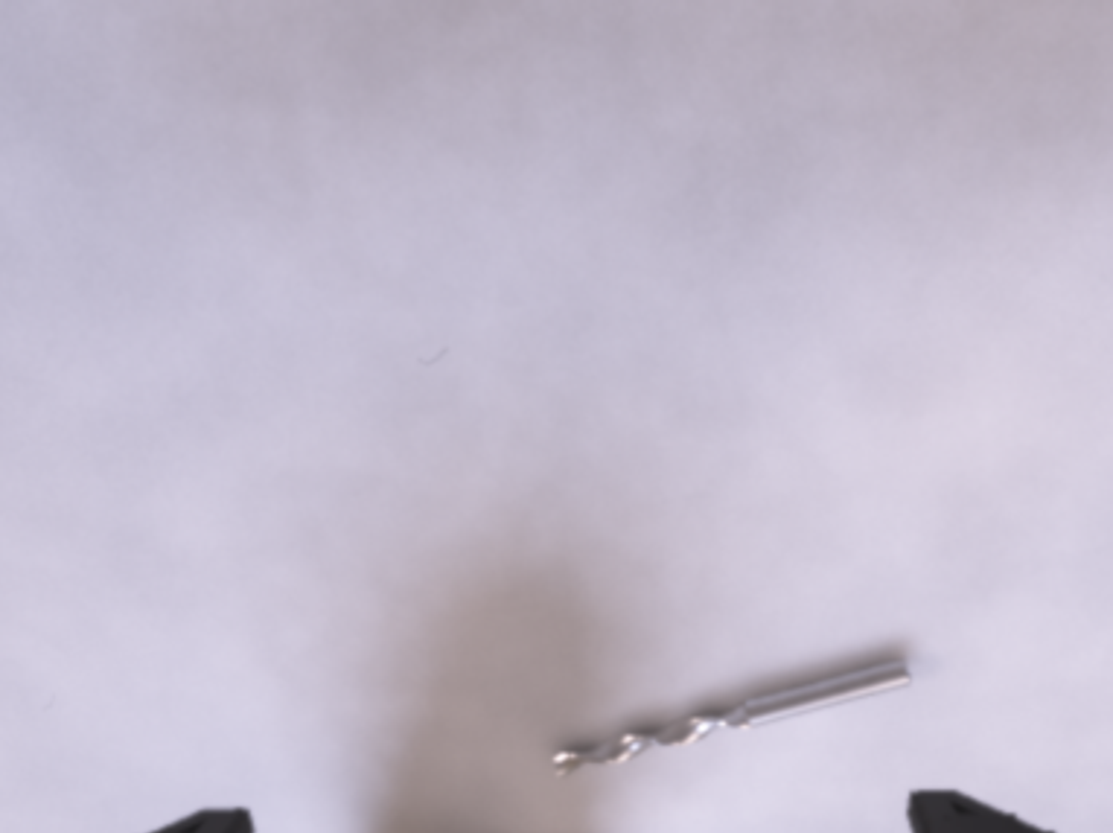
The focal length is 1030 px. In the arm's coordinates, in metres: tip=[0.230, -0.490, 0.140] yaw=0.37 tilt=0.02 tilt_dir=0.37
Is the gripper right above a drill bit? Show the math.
Drill bit: pixel (747, 715)
Spot straight below the gripper: (592, 533)
Error right in the image ≈ 0.030 m
Error up in the image ≈ -0.042 m
Image right, in the arm's axes = (cos(yaw), sin(yaw)) = (cos(0.37), sin(0.37)) = (0.932, 0.362)
Image up, in the arm's axes = (-sin(yaw), cos(yaw)) = (-0.362, 0.932)
Move = error right · image right + error up · image up = 0.030 · (0.932, 0.362) + (-0.042) · (-0.362, 0.932) = (0.043, -0.028) m
Goal = tip + move = (0.230, -0.490) + (0.043, -0.028) = (0.273, -0.518) m
Length of the move = √(0.043² + (-0.028)²) = 0.051 m
Lined up (within 0.02 m)? 0.051 ≥ 0.02, so no
